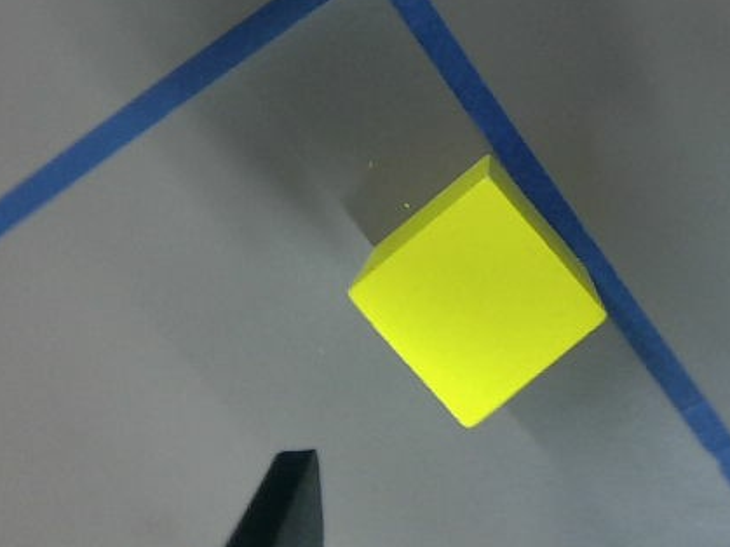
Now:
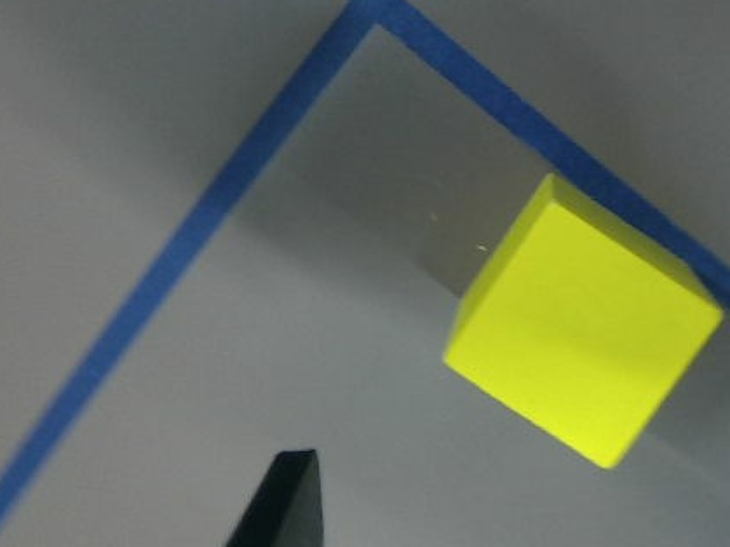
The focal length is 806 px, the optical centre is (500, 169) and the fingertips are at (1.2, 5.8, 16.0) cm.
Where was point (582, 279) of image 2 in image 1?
[493, 254]
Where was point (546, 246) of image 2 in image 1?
[468, 216]
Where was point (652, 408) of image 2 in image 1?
[520, 384]
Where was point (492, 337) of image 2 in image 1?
[395, 284]
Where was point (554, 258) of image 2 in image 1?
[473, 229]
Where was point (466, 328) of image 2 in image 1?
[374, 270]
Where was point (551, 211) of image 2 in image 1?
[482, 186]
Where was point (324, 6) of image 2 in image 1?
out of view
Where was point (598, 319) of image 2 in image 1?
[496, 293]
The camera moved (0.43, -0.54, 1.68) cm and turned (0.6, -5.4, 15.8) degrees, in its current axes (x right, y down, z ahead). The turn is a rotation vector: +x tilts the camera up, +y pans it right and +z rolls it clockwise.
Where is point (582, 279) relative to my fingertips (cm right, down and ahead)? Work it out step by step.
Match in image 1: (493, 254)
Lens distortion: small
Without the rotation = (493, 254) rotated by (-0.6, 5.4, -15.8) degrees = (593, 251)
Disparity in y = 251 - 279 = -28 px
Pixels from centre = 251 - 169 = 82 px
Depth = (focal length * move down - pixels from centre * move ahead) / disparity = (806 * (-0.54) - 82 * 1.68) / (-28) = (-435.24 - 137.76) / (-28) = -573 / (-28) = 20.5 cm
Right of the camera = (x - centre x) * depth / focal length = (582 - 500) * 20.5 / 806 = 2.1 cm
Down from the camera = (y - centre y) * depth / focal length = (279 - 169) * 20.5 / 806 = 2.8 cm
Offset = (right, down, depth) - fingertips = (2.1, 2.8, 20.5) - (1.2, 5.8, 16.0) = (0.9, -3.0, 4.5) cm
Between the fingers? no
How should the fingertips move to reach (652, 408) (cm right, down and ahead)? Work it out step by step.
Match in image 1: (520, 384)
Lens distortion: small
Without the rotation = (520, 384) rotated by (-0.6, 5.4, -15.8) degrees = (656, 371)
Disparity in y = 371 - 408 = -37 px
Pixels from centre = 371 - 169 = 202 px
Depth = (focal length * move down - pixels from centre * move ahead) / disparity = (806 * (-0.54) - 202 * 1.68) / (-37) = (-435.24 - 339.36) / (-37) = -774.6 / (-37) = 20.9 cm
Right of the camera = (x - centre x) * depth / focal length = (652 - 500) * 20.9 / 806 = 3.9 cm
Down from the camera = (y - centre y) * depth / focal length = (408 - 169) * 20.9 / 806 = 6.2 cm
Offset = (right, down, depth) - fingertips = (3.9, 6.2, 20.9) - (1.2, 5.8, 16.0) = (2.7, 0.4, 4.9) cm
Between the fingers? no
